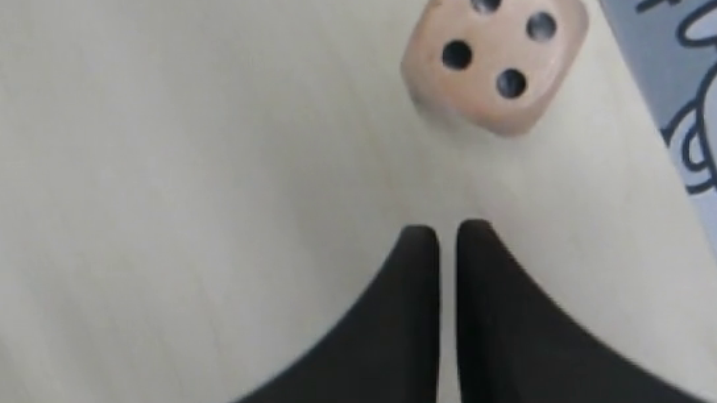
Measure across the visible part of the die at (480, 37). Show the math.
Real span ≈ 2.9 cm
Edge pixels: (424, 8), (562, 81)
Span in pixels = √((562 - 424)² + (81 - 8)²) = 156 px
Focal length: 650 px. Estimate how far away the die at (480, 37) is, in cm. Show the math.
Depth = focal length × real span / span in pixels = 650 × 2.9 / 156 = 12.1 cm
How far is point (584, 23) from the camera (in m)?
0.12
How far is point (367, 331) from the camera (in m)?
0.08
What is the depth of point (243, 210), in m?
0.16
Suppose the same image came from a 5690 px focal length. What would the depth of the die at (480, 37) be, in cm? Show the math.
Depth = focal length × real span / span in pixels = 5690 × 2.9 / 156 = 105.8 cm
